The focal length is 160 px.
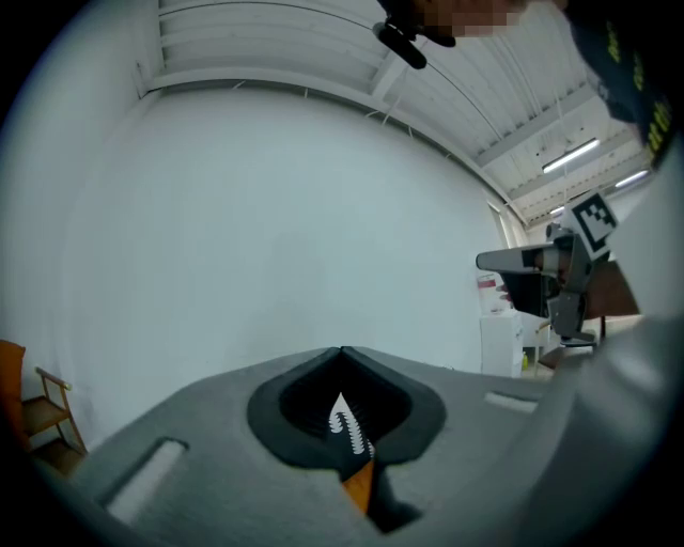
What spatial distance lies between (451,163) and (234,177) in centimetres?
234.2

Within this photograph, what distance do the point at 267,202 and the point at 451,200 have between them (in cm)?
154.7

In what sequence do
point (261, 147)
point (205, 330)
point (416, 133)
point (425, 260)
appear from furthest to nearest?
point (416, 133) → point (425, 260) → point (261, 147) → point (205, 330)

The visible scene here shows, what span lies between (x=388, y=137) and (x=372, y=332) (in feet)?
5.068

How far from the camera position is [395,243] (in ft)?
2.800

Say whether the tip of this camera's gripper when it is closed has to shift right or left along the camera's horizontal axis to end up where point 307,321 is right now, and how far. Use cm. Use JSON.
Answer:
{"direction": "left", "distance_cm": 14.6}

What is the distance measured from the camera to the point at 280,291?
578 mm

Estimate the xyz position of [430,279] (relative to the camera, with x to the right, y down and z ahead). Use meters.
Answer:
(0.520, 0.050, 0.901)

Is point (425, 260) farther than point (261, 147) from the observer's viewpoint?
Yes

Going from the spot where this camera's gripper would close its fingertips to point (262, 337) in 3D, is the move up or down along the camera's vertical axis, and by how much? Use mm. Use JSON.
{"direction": "down", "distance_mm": 182}

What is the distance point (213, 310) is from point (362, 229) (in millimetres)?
727

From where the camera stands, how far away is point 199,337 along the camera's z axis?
0.426 metres

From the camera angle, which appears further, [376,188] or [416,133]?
[416,133]

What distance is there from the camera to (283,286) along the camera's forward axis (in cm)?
58.6

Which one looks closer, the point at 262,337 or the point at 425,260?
the point at 262,337

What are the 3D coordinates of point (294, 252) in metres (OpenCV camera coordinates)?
(-0.197, -0.074, 0.630)

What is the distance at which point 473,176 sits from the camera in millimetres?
1944

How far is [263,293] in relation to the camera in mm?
552

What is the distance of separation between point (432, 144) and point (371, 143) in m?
1.154

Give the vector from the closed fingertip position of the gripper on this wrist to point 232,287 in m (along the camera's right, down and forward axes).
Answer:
(-0.406, 0.007, 0.401)

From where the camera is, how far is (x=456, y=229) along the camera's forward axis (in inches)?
46.82

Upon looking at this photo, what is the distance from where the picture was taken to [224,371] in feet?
1.428

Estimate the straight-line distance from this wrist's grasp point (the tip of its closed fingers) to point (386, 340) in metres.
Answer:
0.674

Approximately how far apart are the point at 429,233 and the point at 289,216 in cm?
88.1

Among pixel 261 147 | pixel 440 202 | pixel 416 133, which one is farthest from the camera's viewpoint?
pixel 416 133

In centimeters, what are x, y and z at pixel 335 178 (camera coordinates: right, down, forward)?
(-4.6, -49.7, 79.9)

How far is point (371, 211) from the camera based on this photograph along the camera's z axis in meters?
0.840
